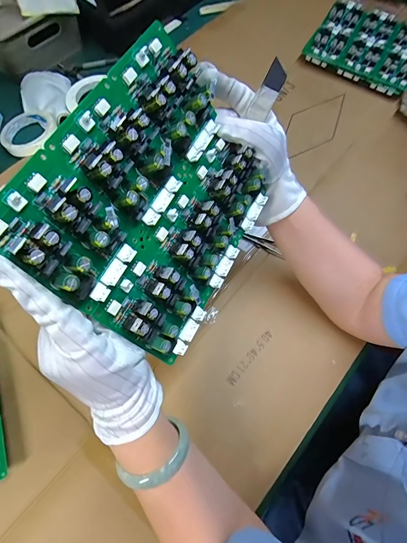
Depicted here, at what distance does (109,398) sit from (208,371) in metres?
0.196

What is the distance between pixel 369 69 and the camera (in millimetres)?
623

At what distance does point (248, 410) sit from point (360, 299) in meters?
0.199

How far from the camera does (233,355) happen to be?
42.4cm

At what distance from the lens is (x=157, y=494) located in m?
0.269

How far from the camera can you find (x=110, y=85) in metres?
0.226

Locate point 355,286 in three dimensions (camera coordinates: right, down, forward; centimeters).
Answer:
(18.7, 2.0, 38.6)

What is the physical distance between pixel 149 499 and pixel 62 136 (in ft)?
0.981

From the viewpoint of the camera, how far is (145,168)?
239mm

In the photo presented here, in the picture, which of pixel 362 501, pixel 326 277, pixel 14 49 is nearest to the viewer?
pixel 362 501

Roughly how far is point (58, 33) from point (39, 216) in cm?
60.5

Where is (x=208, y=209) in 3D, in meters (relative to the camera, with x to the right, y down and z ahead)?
(0.004, -0.051, 0.268)

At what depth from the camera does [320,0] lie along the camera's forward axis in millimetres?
754

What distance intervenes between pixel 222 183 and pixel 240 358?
0.800 feet

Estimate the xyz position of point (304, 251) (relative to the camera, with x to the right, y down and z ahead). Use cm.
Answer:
(12.3, -2.3, 38.5)

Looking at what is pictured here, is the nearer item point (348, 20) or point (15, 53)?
point (15, 53)

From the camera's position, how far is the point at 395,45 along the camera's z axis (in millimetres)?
638

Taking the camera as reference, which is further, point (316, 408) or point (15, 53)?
point (15, 53)

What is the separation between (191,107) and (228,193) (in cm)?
7.3

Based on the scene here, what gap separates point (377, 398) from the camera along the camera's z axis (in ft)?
1.108

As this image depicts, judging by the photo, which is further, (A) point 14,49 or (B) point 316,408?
(A) point 14,49

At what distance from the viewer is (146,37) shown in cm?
23.8

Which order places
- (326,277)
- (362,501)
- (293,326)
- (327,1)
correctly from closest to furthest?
(362,501) < (326,277) < (293,326) < (327,1)
